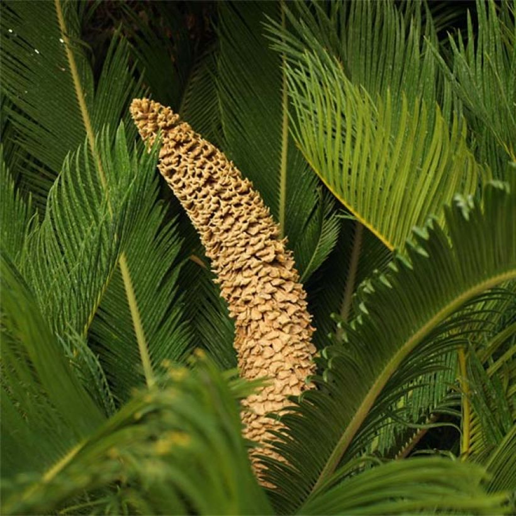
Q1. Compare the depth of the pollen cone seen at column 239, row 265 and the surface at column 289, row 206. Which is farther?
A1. the surface at column 289, row 206

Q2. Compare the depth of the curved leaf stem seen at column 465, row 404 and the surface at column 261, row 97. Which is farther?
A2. the surface at column 261, row 97

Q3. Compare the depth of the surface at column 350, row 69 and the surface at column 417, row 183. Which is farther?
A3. the surface at column 350, row 69

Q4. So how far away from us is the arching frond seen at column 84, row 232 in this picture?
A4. 1.68 m

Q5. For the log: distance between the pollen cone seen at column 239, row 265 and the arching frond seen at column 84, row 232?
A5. 0.20 m

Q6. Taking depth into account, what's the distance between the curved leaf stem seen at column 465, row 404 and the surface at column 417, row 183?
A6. 0.27 m

